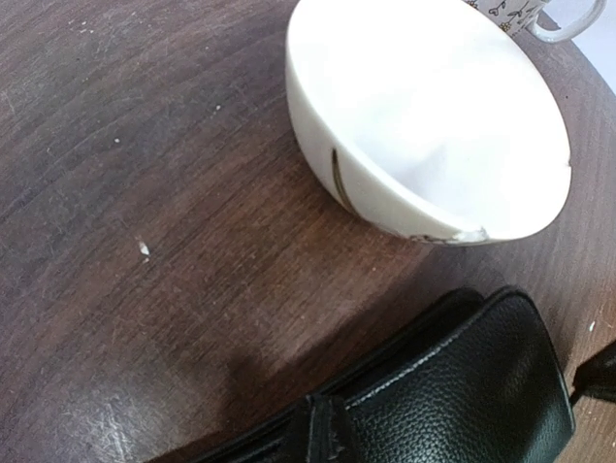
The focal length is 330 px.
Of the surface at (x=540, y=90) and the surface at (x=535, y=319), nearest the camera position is the surface at (x=540, y=90).
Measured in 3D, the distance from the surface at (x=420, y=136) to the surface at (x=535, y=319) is 12.1 cm.
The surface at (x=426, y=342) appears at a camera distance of 12.9 cm.
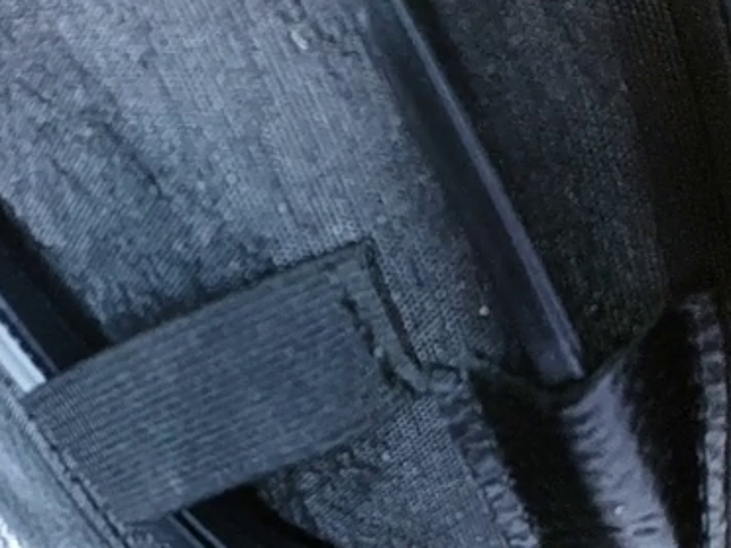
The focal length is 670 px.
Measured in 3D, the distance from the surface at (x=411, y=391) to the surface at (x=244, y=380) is 1.9 cm.
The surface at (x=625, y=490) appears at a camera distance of 7.0 cm.
